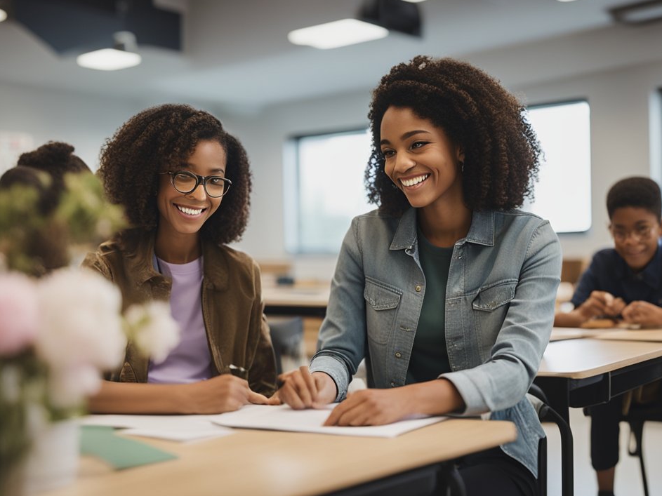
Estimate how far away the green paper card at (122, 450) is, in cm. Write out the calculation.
Edges: (82, 425), (167, 461)
True size ~ 12.1 cm
Size in pixels = sqrt((167 - 82)**2 + (461 - 425)**2) = 92 px
Focal length ~ 810 px
Distance from the camera = focal length * true size / size in pixels = 810 * 12.1 / 92 = 106.5 cm
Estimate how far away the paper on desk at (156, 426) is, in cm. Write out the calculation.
Edges: (85, 425), (229, 428)
True size ~ 23.2 cm
Size in pixels = sqrt((229 - 85)**2 + (428 - 425)**2) = 144 px
Distance from the camera = focal length * true size / size in pixels = 810 * 23.2 / 144 = 130.5 cm
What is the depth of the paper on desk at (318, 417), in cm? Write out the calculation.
Edges: (219, 415), (420, 427)
True size ~ 32.4 cm
Size in pixels = sqrt((420 - 219)**2 + (427 - 415)**2) = 201 px
Distance from the camera = focal length * true size / size in pixels = 810 * 32.4 / 201 = 130.6 cm
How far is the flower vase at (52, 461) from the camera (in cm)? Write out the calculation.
Edges: (52, 422), (52, 489)
True size ~ 7.2 cm
Size in pixels = 489 - 422 = 67 px
Distance from the camera = focal length * true size / size in pixels = 810 * 7.2 / 67 = 87.0 cm
